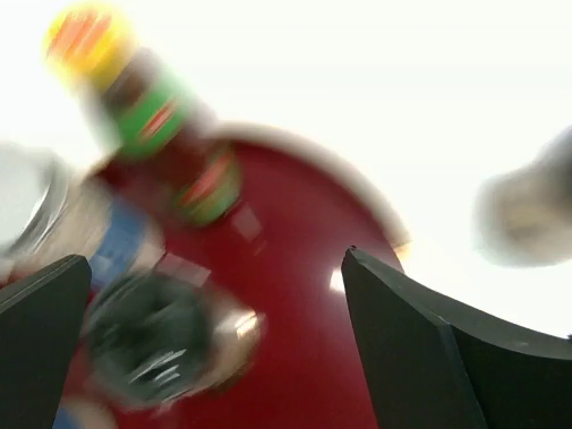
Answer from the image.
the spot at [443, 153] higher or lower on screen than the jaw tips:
higher
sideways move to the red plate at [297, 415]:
right by 4.8 centimeters
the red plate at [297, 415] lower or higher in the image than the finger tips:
lower
